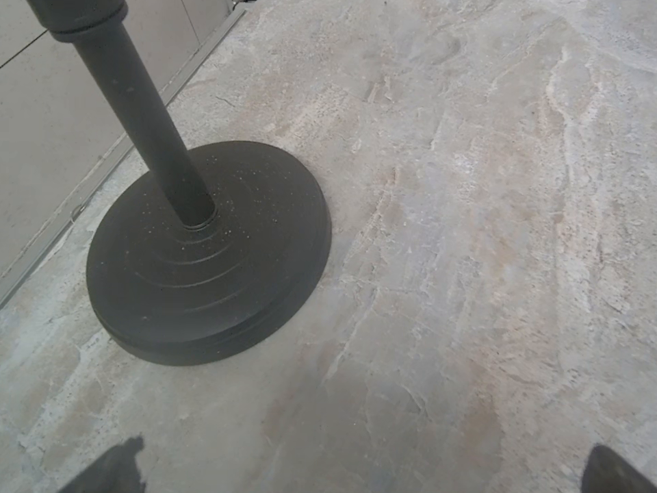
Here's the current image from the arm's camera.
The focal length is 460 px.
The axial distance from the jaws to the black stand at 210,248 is 10.8 cm.
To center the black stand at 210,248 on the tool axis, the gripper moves 6.9 cm to the left and 2.4 cm down.
